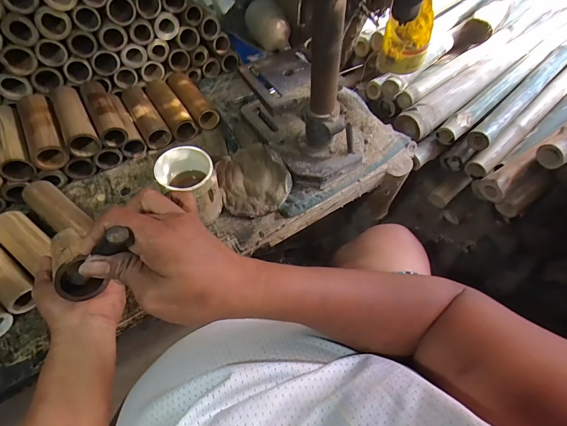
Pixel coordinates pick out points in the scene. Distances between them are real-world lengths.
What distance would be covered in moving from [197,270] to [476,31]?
0.971m

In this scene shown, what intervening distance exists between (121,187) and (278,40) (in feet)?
1.792

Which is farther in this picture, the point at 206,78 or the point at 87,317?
the point at 206,78

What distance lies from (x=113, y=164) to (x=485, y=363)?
2.347 ft

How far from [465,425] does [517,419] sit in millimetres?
37

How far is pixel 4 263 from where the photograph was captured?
20.57 inches

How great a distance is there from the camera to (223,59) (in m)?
0.847

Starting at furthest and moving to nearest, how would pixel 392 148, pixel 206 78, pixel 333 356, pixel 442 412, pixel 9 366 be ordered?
pixel 206 78
pixel 392 148
pixel 9 366
pixel 333 356
pixel 442 412

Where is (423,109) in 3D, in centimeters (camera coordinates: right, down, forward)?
(31.7, -23.5, 72.7)

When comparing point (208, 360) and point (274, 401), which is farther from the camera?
point (208, 360)

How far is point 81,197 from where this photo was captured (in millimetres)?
650

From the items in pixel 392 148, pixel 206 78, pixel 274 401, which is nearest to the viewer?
pixel 274 401

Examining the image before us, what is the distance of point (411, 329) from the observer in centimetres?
29.7

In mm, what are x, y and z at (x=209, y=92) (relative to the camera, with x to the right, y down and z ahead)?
(-191, -311, 828)

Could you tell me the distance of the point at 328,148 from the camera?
628 mm

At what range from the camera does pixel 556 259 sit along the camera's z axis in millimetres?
720

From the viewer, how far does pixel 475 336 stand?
0.266 m

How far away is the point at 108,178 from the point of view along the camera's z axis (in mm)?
673

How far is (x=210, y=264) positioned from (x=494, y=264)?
3.143ft

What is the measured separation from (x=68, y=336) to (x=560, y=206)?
0.827 meters

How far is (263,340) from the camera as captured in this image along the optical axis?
33.8 centimetres

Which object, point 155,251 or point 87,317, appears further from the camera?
point 87,317

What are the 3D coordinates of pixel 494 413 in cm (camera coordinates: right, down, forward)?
(13.7, 13.0, 20.9)
